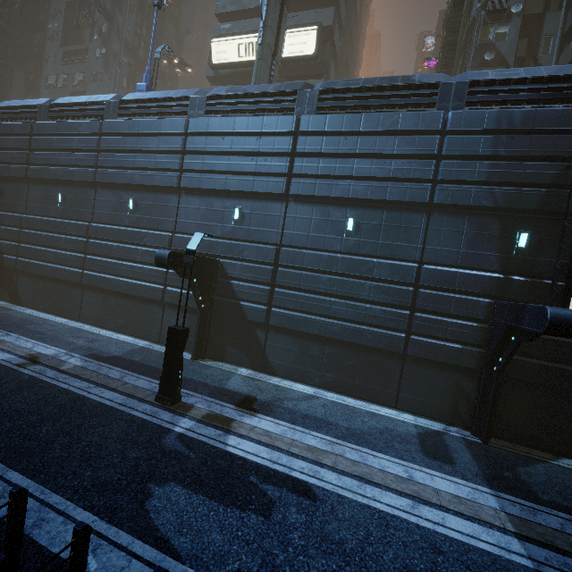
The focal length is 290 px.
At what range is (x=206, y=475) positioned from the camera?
6383 millimetres

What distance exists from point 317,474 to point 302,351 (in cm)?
608

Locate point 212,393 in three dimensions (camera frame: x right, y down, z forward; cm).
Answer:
(-270, 394, 1046)

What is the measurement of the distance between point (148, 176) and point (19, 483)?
1407 cm

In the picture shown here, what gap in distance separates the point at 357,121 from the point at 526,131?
6.04 meters

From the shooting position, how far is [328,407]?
10789 millimetres

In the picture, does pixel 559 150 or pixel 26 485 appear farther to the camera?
pixel 559 150

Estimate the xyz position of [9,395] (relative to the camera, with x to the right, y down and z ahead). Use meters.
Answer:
(-8.04, 3.18, 8.31)

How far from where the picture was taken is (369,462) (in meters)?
7.84

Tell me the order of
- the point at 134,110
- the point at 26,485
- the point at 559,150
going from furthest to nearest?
the point at 134,110, the point at 559,150, the point at 26,485

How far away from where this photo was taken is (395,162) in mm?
11547

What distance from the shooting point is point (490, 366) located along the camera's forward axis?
10141 millimetres

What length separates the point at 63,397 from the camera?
8664mm

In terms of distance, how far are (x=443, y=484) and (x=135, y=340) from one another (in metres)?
14.6

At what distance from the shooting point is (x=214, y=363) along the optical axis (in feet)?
44.9

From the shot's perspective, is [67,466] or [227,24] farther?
[227,24]

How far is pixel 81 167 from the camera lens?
17.2 meters

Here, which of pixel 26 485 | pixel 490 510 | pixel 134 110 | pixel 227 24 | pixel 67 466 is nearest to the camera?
pixel 26 485

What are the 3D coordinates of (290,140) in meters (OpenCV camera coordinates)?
(0.18, -6.58, 12.95)

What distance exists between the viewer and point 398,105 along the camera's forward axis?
476 inches

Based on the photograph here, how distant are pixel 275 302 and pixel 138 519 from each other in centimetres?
894

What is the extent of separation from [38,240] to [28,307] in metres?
4.46
